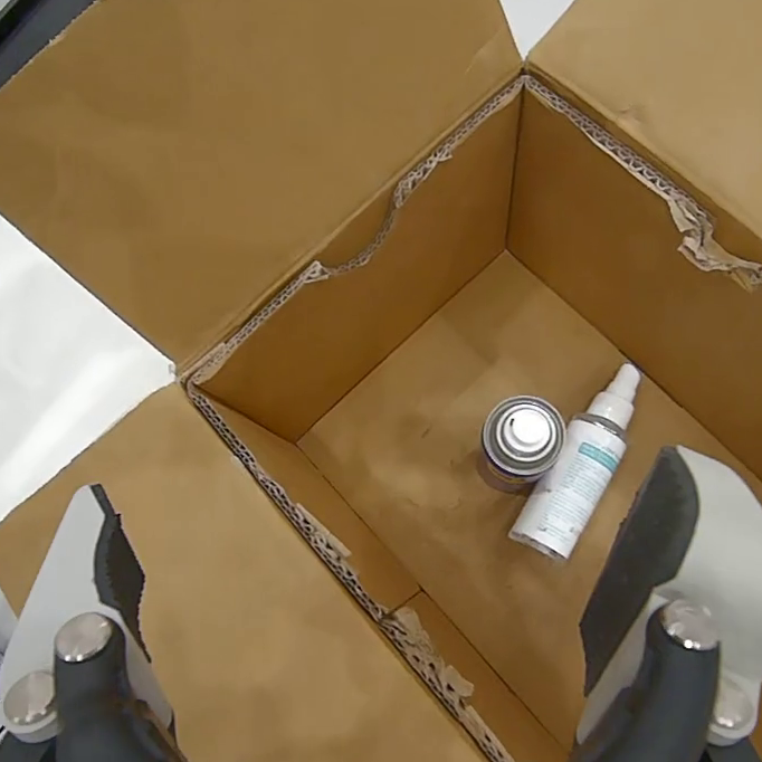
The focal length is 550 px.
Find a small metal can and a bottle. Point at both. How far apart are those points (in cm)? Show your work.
Small metal can: at (521, 441), depth ~ 31.0 cm
Bottle: at (551, 523), depth ~ 32.0 cm
Gap in the image plane ~ 5.3 cm
Depth gap = 32.0 - 31.0 = 1.0 cm
Total distance = sqrt(gap in the image plane**2 + depth gap**2) = sqrt(5.3**2 + 1.0**2) = 5.4 cm
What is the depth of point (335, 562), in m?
0.254
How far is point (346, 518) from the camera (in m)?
0.358
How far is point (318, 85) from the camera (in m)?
0.223
